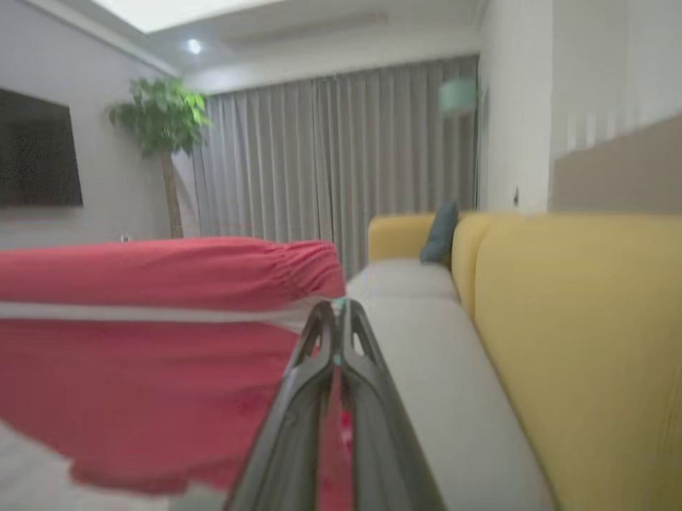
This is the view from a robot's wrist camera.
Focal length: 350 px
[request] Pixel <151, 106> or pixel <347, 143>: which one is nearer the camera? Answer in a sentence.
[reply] Between pixel <151, 106> and pixel <347, 143>, the one closer to the camera is pixel <151, 106>.
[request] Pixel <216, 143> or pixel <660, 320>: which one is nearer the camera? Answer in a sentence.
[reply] Between pixel <216, 143> and pixel <660, 320>, the one closer to the camera is pixel <660, 320>.
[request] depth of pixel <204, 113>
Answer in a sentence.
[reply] Seen from the camera, pixel <204, 113> lies at a depth of 3.38 m.
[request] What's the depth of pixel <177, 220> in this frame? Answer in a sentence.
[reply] Pixel <177, 220> sits 3.35 m from the camera.
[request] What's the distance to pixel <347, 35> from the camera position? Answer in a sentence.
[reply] From the look of it, pixel <347, 35> is 3.48 m from the camera.
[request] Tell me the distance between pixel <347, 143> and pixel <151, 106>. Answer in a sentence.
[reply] Going straight from pixel <347, 143> to pixel <151, 106> covers 1.79 m.
